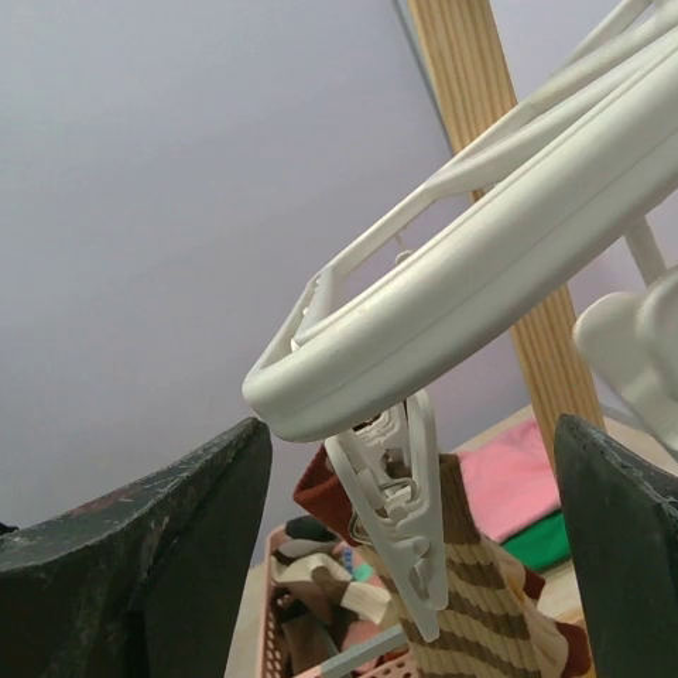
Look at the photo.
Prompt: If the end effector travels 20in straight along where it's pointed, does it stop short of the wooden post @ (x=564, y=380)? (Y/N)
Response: N.

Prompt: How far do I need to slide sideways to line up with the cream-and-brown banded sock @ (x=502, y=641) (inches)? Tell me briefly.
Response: The left/right gap between the gripper fingers and the cream-and-brown banded sock @ (x=502, y=641) measures 1.2in right.

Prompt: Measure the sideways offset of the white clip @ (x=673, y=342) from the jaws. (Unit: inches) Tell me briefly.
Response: The arm's lateral step to align the jaws with the white clip @ (x=673, y=342) is 1.6in right.

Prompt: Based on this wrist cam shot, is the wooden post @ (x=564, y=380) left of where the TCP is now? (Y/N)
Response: N.

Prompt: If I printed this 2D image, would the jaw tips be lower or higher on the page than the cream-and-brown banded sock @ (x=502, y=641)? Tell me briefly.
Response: The jaw tips are higher in the 2D image.

